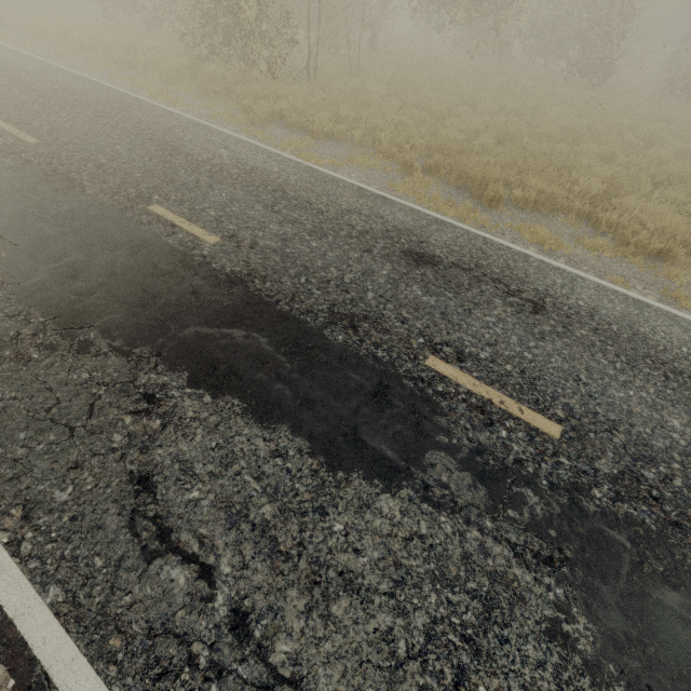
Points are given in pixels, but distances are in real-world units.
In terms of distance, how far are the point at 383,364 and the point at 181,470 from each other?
7.22ft

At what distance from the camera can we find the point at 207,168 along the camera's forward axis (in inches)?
266

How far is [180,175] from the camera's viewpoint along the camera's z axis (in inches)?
253

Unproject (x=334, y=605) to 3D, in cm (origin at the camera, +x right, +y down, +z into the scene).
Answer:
(-8, 181, 240)

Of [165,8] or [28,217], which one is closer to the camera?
[28,217]

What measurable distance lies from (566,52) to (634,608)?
85.4 feet

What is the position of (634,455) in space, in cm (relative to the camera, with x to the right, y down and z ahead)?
(285, 108, 340)

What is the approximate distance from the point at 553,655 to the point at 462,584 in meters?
0.67

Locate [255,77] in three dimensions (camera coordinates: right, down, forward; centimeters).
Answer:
(-296, -880, 1133)

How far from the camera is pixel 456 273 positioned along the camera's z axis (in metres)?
5.27

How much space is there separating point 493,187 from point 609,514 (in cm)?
667

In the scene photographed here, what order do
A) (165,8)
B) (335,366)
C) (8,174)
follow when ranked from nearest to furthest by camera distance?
1. (335,366)
2. (8,174)
3. (165,8)

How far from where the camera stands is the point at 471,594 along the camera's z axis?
98.8 inches

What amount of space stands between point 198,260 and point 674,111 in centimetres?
2282

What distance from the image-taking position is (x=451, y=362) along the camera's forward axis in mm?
3975

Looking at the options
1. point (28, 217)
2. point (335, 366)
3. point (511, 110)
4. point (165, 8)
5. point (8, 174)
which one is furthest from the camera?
point (165, 8)

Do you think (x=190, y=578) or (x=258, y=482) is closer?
(x=190, y=578)

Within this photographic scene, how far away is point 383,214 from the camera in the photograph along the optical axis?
251 inches

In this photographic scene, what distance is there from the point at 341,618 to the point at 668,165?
538 inches

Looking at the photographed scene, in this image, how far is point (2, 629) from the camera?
2225 millimetres

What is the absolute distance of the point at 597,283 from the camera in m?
5.67

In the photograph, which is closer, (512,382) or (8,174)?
(512,382)

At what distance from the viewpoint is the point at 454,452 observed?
10.6 feet
